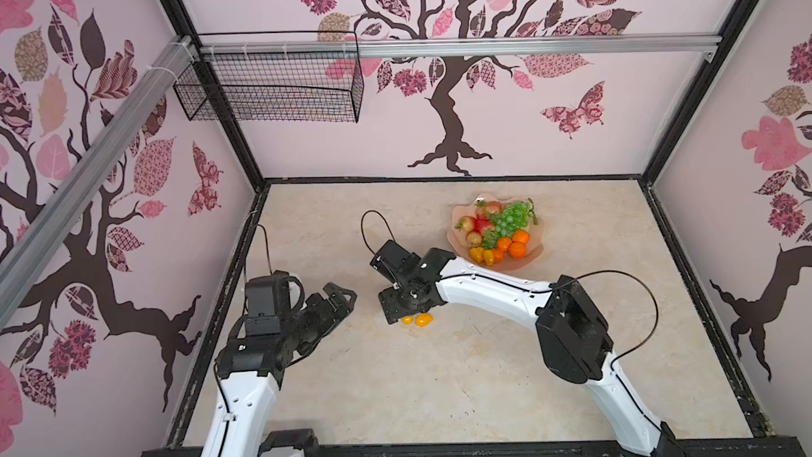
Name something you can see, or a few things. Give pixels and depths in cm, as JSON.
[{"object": "green grape bunch", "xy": [514, 217], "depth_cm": 104.4}]
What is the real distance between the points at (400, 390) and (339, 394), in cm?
12.6
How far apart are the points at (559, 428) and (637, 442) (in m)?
0.202
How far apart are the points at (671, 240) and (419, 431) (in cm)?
85.7
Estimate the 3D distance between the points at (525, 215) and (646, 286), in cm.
49.0
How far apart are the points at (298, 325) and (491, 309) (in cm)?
31.0
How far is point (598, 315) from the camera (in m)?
0.588
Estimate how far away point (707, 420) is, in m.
0.818
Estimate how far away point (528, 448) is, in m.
0.791
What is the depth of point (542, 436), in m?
0.800
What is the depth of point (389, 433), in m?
0.803
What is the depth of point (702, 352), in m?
0.902
